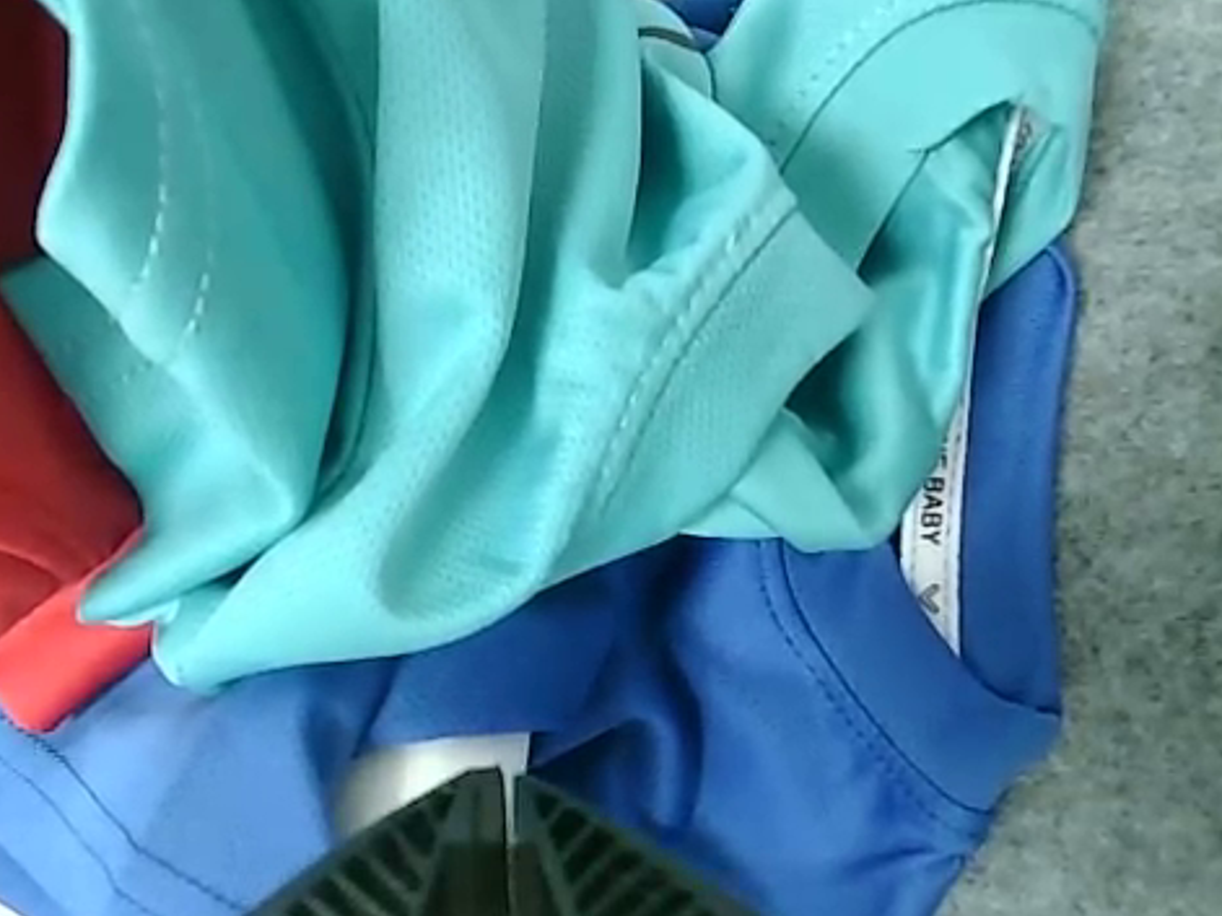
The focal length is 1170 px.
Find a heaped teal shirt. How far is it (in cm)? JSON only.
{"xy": [444, 294], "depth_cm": 14.1}
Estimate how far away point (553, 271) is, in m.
0.147
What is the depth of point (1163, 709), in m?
0.205
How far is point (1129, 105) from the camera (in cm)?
21.9
